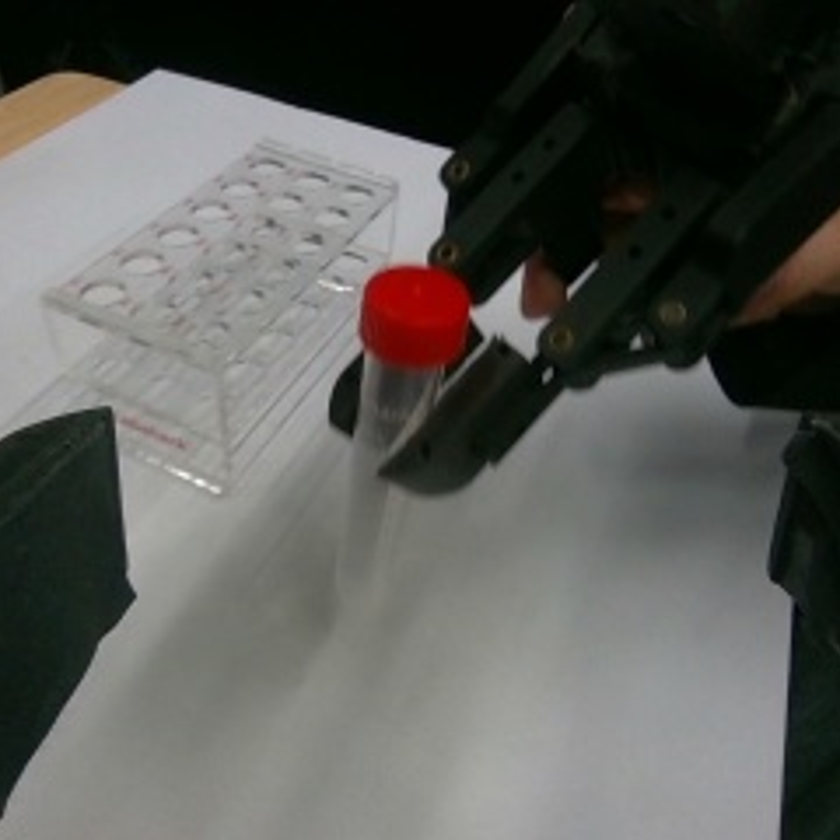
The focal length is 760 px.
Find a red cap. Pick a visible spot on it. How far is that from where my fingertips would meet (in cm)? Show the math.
Where the fingertips would meet: pixel (442, 471), depth ~ 11.4 cm
Red cap: pixel (418, 299), depth ~ 14.4 cm
Forward = object depth - fingertip depth = 14.4 - 11.4 = 3.0 cm
Right of the fingertips ~ -0.2 cm
Down from the fingertips ~ -3.1 cm
Straight-line distance = sqrt(forward**2 + right**2 + down**2) = sqrt(3.0**2 + (-0.2)**2 + (-3.1)**2) = 4.3 cm
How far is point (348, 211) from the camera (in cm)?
34.9
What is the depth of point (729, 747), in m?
0.26
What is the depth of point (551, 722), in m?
0.26
